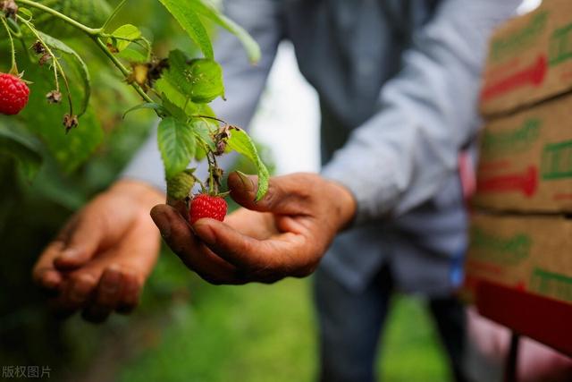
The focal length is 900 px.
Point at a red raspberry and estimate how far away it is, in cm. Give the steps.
Location: (207, 207)
Edges: (189, 210), (227, 206)
Span in the image = sqrt((227 - 189)^2 + (210 - 206)^2) = 38 px
True span: about 2.2 cm
Distance from the camera = focal length * true span / span in the image = 900 * 2.2 / 38 = 52.1 cm
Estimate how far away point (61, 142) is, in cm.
61.9
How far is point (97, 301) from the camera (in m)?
0.651
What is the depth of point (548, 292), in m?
0.639
